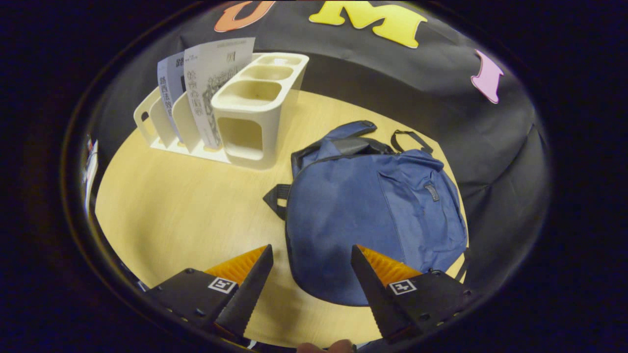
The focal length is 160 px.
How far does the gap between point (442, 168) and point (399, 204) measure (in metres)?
0.217

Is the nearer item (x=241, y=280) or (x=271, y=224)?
(x=241, y=280)

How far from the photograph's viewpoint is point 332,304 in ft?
0.660

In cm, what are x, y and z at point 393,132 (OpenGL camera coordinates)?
(28.4, 23.0, -46.5)

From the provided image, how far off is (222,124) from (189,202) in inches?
6.90

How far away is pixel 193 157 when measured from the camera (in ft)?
0.979

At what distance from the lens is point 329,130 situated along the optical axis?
398 mm

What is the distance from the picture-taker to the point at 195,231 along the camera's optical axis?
0.731 feet

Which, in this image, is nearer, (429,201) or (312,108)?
(429,201)

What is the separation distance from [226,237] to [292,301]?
0.160m

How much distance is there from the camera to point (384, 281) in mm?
81

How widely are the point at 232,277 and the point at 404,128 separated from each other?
68.3 cm

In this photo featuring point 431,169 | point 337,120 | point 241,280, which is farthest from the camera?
point 337,120

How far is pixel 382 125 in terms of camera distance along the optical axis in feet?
1.544

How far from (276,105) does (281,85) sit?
5.8 centimetres

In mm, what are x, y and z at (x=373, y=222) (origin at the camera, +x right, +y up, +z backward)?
(103, -56, -242)

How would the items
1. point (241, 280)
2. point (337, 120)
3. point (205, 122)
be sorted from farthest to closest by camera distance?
1. point (337, 120)
2. point (205, 122)
3. point (241, 280)

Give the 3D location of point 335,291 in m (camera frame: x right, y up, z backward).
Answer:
(0.036, -0.158, -0.180)

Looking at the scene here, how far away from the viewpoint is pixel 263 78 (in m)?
0.233

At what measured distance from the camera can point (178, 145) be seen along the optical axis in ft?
1.002

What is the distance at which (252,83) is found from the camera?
7.92 inches

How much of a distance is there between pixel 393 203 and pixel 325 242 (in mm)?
145

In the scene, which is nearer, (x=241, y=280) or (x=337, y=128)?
(x=241, y=280)
